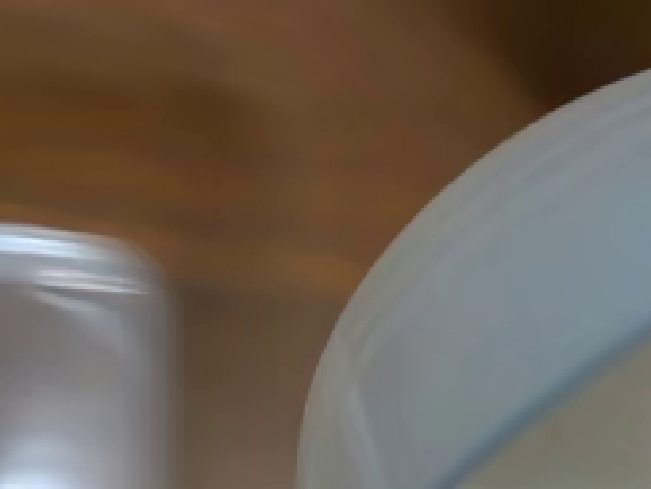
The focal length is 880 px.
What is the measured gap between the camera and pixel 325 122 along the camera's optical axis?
317 mm

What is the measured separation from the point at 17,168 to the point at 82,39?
0.172 ft

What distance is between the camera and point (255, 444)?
1.025 feet

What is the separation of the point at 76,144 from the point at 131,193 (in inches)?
1.04

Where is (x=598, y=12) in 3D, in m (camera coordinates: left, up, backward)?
(-0.097, 0.083, -0.321)

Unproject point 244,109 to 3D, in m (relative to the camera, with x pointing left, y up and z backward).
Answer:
(0.029, 0.048, -0.317)

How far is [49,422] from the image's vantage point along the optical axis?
0.310 metres

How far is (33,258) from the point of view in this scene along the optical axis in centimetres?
31.2

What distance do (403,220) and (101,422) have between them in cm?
13.1

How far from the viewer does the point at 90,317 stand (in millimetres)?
312

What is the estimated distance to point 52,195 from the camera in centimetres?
31.4

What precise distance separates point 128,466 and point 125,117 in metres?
0.126

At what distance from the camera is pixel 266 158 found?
0.316 m

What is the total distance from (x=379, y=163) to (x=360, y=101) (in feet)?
0.077

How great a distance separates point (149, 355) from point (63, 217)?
0.193ft

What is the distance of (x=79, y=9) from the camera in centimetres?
31.6

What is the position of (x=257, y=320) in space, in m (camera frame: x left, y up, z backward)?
(0.025, -0.027, -0.314)

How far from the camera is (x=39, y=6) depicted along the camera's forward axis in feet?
1.037
